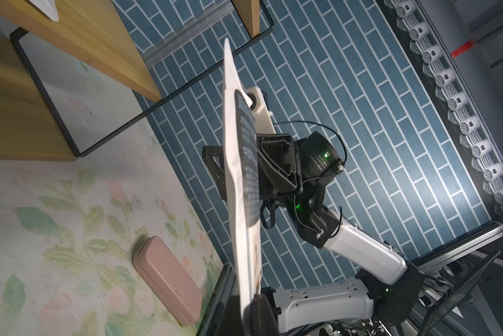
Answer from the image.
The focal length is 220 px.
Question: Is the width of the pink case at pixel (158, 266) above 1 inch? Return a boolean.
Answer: True

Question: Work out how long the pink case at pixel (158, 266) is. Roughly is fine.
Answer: 6 inches.

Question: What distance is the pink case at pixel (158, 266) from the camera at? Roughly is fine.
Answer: 15 inches.

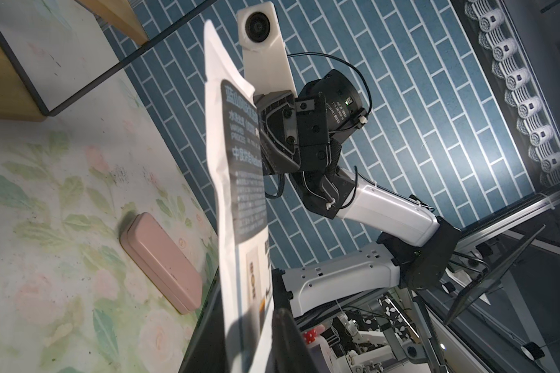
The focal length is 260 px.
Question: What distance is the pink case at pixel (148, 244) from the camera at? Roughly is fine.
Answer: 14 inches.

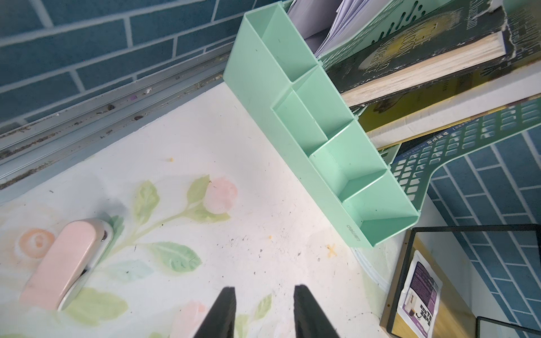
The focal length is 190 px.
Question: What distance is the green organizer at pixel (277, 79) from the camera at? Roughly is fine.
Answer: 9 inches.

